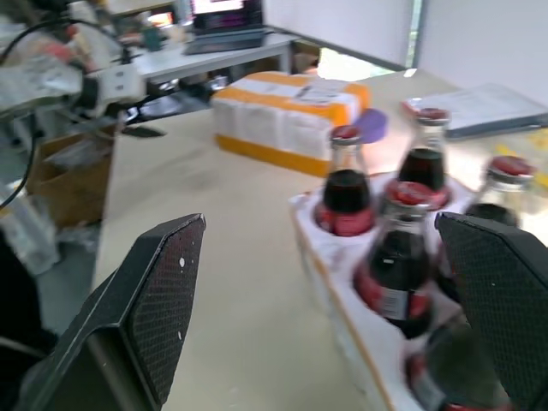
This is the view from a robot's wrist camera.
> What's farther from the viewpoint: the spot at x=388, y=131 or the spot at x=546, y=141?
spot at x=388, y=131
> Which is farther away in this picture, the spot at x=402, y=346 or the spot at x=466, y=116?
spot at x=466, y=116
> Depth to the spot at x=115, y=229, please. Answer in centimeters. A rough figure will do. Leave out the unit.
50
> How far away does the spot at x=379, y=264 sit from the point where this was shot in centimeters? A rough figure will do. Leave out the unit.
24
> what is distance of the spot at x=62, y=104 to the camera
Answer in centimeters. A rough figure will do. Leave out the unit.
41
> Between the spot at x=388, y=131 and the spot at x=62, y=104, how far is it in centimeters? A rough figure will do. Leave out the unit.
53
